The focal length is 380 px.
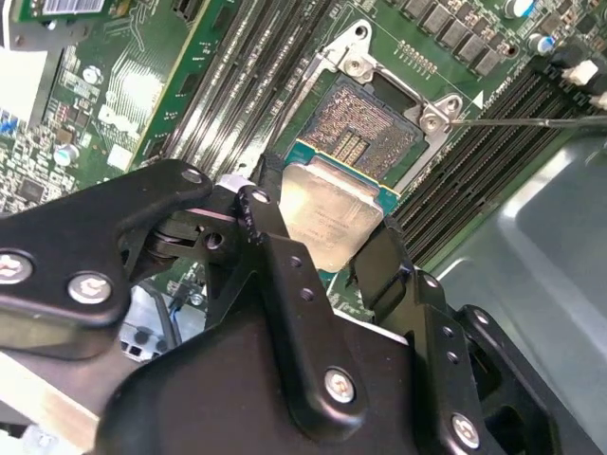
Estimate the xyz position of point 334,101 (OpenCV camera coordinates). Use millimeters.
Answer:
(15, -58, 177)

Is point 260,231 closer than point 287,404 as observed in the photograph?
No

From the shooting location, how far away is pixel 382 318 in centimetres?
11.8

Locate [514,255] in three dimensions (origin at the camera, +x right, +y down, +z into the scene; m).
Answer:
(0.107, 0.015, 0.188)

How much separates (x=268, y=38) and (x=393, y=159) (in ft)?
0.271

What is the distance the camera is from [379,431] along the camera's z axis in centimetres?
6.5

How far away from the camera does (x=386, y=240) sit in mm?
140

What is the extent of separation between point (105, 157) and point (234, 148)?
0.068m

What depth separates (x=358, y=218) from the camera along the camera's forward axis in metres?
0.144

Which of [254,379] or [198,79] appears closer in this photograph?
[254,379]

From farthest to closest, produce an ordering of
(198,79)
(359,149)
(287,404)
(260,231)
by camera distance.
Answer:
(359,149)
(198,79)
(260,231)
(287,404)

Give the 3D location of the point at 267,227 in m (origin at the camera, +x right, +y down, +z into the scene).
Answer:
(-0.009, 0.000, 0.099)

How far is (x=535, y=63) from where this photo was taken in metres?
0.166

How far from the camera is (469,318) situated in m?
0.111

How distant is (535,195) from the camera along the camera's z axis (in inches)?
7.78

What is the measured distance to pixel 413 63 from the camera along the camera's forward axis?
170 millimetres

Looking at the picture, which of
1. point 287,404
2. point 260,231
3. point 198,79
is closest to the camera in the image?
point 287,404

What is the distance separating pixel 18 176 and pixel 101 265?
182 millimetres

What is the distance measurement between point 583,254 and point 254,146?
0.157m

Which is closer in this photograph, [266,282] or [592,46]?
[266,282]

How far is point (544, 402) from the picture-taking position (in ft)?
0.291

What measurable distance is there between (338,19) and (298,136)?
0.055m

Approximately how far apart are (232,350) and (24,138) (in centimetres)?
19.1
